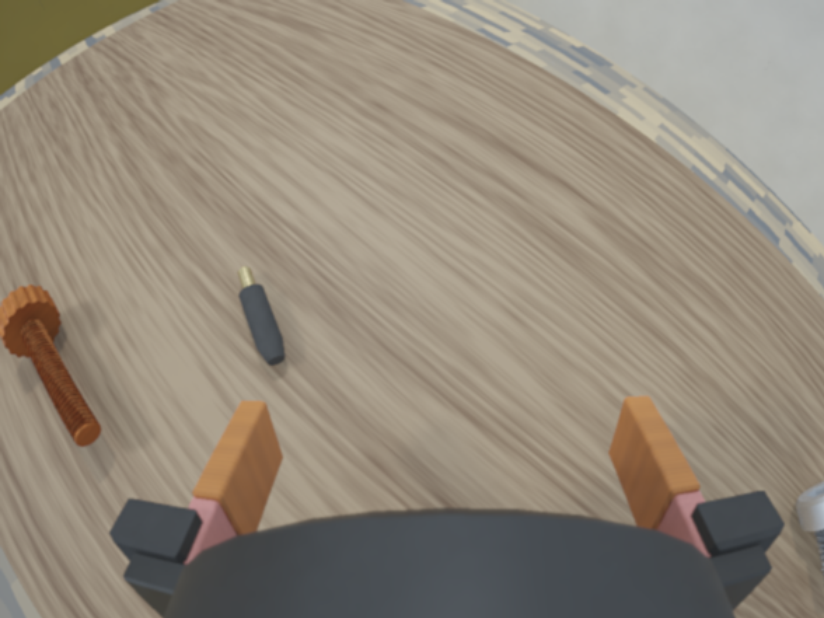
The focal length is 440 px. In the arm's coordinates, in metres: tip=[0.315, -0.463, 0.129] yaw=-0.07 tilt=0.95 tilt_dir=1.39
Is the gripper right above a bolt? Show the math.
Bolt: at (31, 328)
Going straight down, the gripper lands at: (423, 462)
Error right in the picture ≈ -0.155 m
Error up in the picture ≈ 0.031 m
Picture right, in the arm's axes = (cos(yaw), sin(yaw)) = (cos(-0.07), sin(-0.07)) = (0.998, -0.070)
Picture up, in the arm's axes = (-sin(yaw), cos(yaw)) = (0.070, 0.998)
Move = error right × picture right + error up × picture up = -0.155 × (0.998, -0.070) + 0.031 × (0.070, 0.998) = (-0.153, 0.042) m
Goal = tip + move = (0.315, -0.463) + (-0.153, 0.042) = (0.162, -0.421) m
Distance to move = √((-0.153)² + 0.042²) = 0.159 m
Lined up (within 0.02 m)? 0.159 ≥ 0.02, so no
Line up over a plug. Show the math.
Plug: at (261, 318)
Going straight down, the gripper lands at: (423, 462)
Error right in the picture ≈ -0.057 m
Error up in the picture ≈ 0.044 m
Picture right, in the arm's axes = (cos(yaw), sin(yaw)) = (cos(-0.07), sin(-0.07)) = (0.998, -0.070)
Picture up, in the arm's axes = (-sin(yaw), cos(yaw)) = (0.070, 0.998)
Move = error right × picture right + error up × picture up = -0.057 × (0.998, -0.070) + 0.044 × (0.070, 0.998) = (-0.054, 0.048) m
Goal = tip + move = (0.315, -0.463) + (-0.054, 0.048) = (0.261, -0.415) m
Distance to move = √((-0.054)² + 0.048²) = 0.072 m
Lined up already (within 0.02 m)? 0.072 ≥ 0.02, so no
